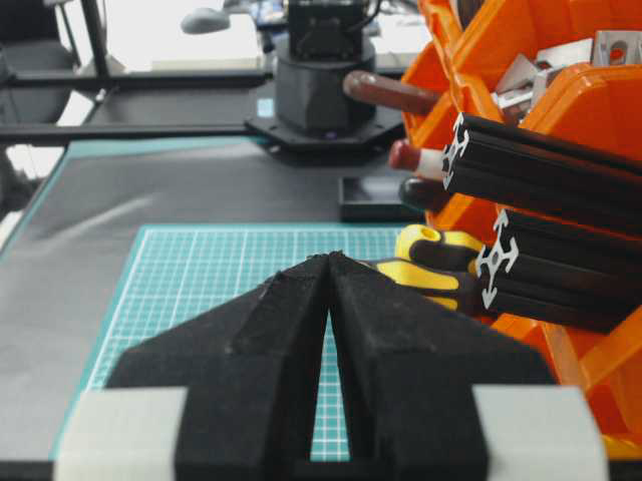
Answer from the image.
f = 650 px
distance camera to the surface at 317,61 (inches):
25.2
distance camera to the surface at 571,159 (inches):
7.7
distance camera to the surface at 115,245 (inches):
23.0
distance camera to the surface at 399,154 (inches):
14.9
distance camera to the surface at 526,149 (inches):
7.6
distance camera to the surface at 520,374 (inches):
3.2
